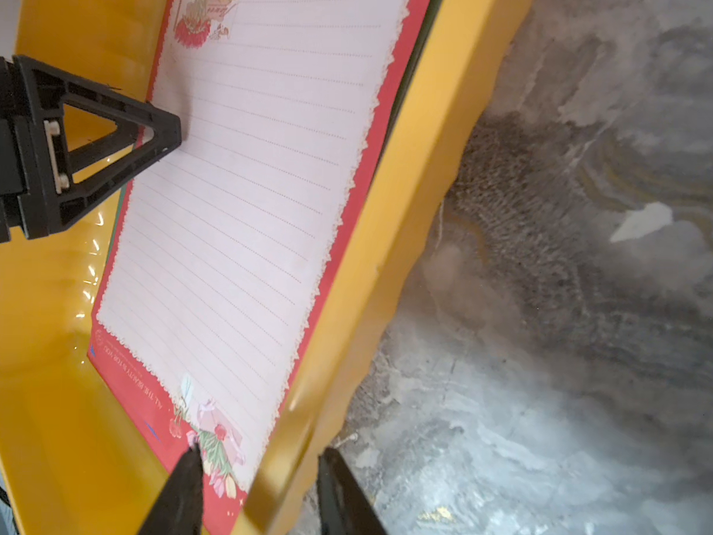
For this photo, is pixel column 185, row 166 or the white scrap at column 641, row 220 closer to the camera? white scrap at column 641, row 220
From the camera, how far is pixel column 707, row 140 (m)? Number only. 0.115
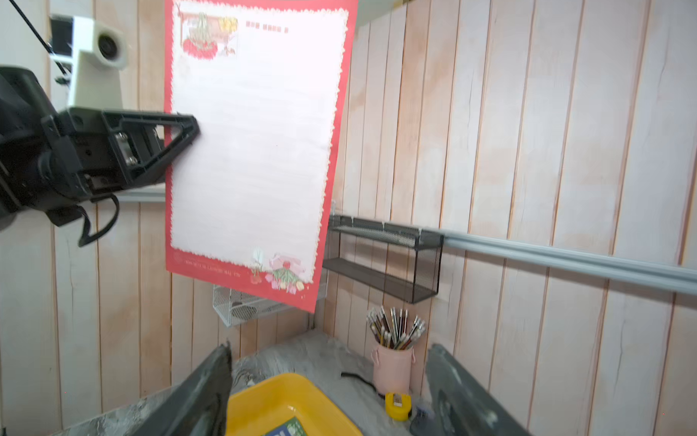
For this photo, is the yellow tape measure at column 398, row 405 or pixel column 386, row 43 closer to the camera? yellow tape measure at column 398, row 405
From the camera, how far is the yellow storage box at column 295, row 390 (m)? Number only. 0.549
